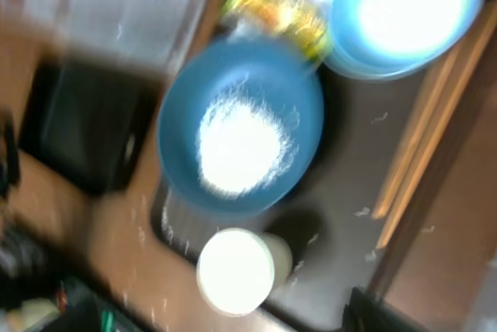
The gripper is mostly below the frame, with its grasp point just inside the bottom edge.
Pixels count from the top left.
Is the white cup at 245,259 at a distance of less than 30 cm from the tips of the gripper fingers? Yes
